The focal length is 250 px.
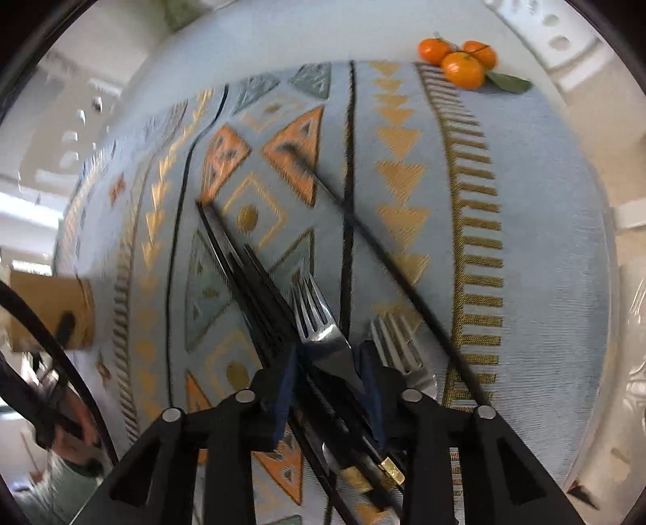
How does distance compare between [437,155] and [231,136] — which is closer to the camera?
[437,155]

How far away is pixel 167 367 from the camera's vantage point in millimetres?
155

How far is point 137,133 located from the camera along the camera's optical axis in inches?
8.45

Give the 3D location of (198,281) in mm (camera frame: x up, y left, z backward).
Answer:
(3, 84, -152)

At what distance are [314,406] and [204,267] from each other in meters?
0.11

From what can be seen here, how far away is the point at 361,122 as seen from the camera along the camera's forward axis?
131 millimetres

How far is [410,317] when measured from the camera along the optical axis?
0.393ft

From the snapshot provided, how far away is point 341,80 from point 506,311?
20.9 centimetres

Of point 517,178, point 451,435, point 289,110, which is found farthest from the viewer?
point 289,110

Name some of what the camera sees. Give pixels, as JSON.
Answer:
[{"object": "patterned runner", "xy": [544, 242]}]

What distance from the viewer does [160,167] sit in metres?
0.17

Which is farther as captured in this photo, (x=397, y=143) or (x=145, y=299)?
(x=145, y=299)

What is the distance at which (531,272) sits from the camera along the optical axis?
4.10 inches

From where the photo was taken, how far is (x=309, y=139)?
0.14 m

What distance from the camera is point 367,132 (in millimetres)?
129

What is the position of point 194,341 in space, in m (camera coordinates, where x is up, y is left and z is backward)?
(-0.037, 0.088, -0.150)

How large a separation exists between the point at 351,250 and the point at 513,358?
0.361ft

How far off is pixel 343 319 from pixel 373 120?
124 mm
